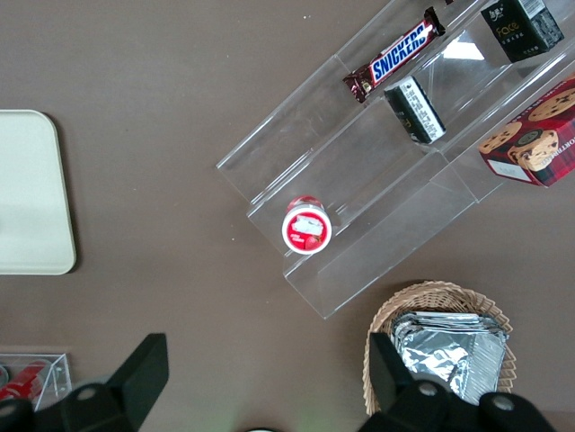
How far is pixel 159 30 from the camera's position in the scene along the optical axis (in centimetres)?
49.2

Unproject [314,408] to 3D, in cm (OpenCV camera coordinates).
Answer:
(4.1, 35.5, 63.7)

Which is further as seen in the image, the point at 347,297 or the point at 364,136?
the point at 364,136

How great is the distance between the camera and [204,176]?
541 mm

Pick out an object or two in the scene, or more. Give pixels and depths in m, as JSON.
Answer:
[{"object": "red gum bottle", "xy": [307, 226], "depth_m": 0.380}, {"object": "tray", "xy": [31, 193], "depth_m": 0.552}]

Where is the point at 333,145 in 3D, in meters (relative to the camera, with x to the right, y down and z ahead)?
(0.062, -0.106, 0.515)

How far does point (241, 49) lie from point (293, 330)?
0.46 metres

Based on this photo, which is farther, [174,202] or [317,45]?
[174,202]

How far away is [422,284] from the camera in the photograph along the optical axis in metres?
0.55

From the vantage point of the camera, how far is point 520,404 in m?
0.09

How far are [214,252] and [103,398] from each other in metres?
0.48

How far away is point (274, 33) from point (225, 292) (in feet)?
1.35

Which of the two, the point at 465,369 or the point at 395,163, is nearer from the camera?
the point at 395,163

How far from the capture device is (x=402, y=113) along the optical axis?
0.40m

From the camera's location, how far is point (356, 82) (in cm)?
46.7

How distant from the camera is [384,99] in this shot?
1.530 feet

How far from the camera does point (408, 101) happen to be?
0.37m

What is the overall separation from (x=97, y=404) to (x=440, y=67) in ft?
1.71
